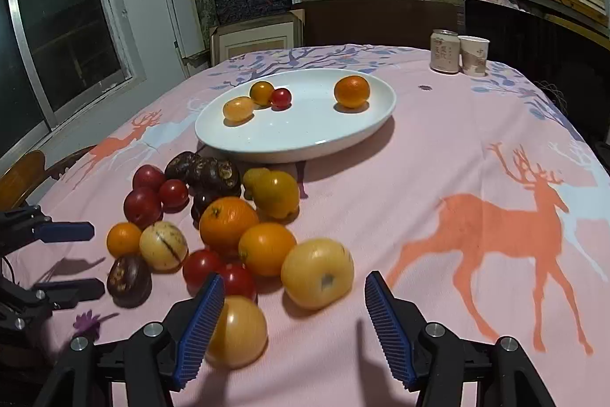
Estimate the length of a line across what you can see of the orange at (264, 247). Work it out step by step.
Physical span ~ 3.6 cm
Opposite edges: (251, 272), (278, 223)
Apparent span = sqrt((278 - 251)**2 + (272 - 223)**2) = 56 px
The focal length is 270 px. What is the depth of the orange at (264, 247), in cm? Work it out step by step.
Depth = focal length * physical span / apparent span = 270 * 3.6 / 56 = 17.4 cm
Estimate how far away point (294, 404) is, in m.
0.115
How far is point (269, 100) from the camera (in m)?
0.377
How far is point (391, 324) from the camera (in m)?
0.082
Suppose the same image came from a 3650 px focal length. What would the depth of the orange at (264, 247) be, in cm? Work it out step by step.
Depth = focal length * physical span / apparent span = 3650 * 3.6 / 56 = 234.6 cm
